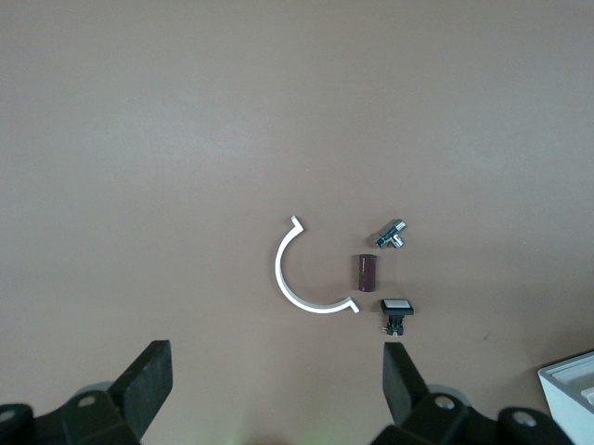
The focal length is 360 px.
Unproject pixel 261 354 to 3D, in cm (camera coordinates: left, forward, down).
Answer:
(7.1, 65.7, 23.5)

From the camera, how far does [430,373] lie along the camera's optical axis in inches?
25.85

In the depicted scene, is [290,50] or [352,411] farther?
[352,411]

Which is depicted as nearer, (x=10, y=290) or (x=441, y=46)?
(x=441, y=46)

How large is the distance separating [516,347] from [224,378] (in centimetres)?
53.8

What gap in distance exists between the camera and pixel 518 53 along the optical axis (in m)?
0.588

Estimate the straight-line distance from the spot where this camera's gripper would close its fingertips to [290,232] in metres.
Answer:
0.453

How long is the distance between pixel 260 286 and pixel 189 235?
15.3 centimetres

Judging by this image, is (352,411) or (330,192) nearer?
(330,192)

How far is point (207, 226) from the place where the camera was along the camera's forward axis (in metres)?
0.631

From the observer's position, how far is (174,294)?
2.121ft

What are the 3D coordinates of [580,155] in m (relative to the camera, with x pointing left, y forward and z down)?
(-0.477, 0.606, -0.121)

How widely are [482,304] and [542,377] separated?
164mm

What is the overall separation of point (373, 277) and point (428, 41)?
40.3cm

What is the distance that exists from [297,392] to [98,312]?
0.393 m

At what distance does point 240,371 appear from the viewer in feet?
2.170

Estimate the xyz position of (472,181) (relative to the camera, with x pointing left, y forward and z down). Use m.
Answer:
(-0.297, 0.614, -0.078)

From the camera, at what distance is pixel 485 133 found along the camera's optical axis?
60.5 centimetres

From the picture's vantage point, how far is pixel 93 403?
108 millimetres

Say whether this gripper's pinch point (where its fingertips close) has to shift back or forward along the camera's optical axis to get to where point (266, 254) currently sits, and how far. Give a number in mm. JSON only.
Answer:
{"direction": "forward", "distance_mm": 471}

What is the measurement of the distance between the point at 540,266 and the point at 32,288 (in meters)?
0.914

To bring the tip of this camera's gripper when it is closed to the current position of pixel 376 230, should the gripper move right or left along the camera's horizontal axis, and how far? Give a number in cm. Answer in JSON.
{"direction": "right", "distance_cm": 14.3}

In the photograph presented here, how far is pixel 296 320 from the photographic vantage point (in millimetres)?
648

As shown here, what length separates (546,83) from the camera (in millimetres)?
594

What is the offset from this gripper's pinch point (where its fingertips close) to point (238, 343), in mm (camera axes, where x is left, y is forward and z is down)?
(103, 491, 152)
